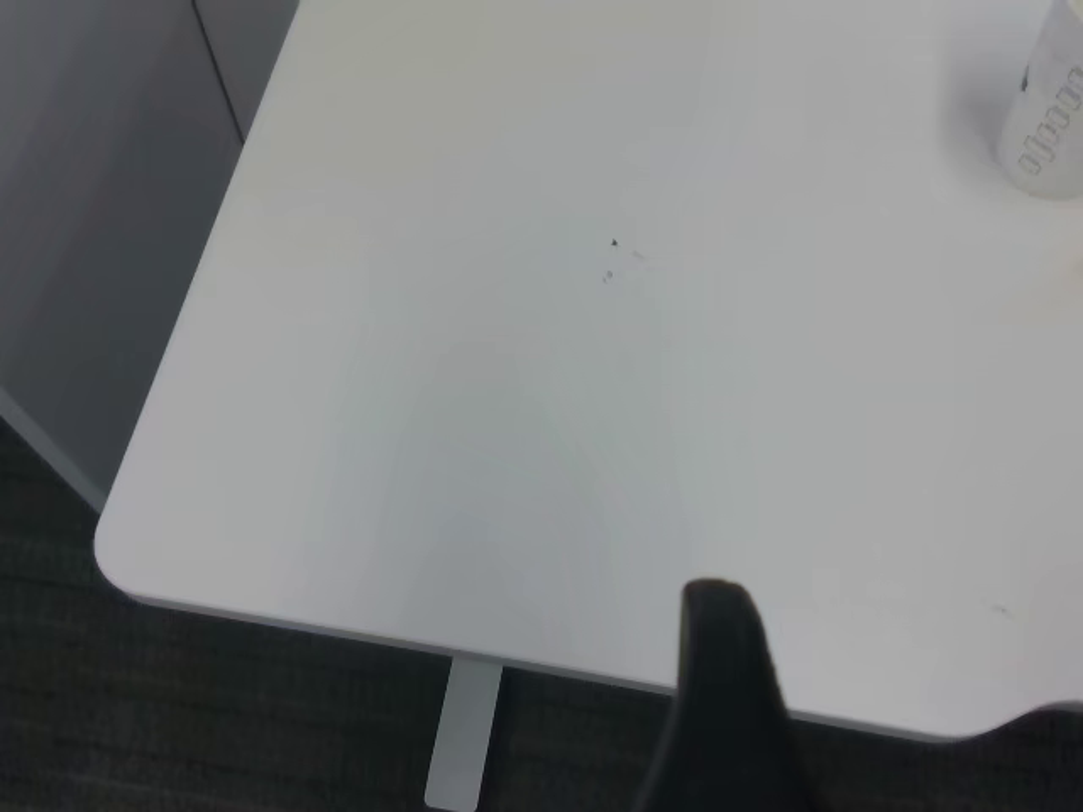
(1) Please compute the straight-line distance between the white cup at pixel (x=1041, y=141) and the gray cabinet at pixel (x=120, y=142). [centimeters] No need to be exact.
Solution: Looks like 76 centimetres.
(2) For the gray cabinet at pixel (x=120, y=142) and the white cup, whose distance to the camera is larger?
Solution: The gray cabinet lies farther out.
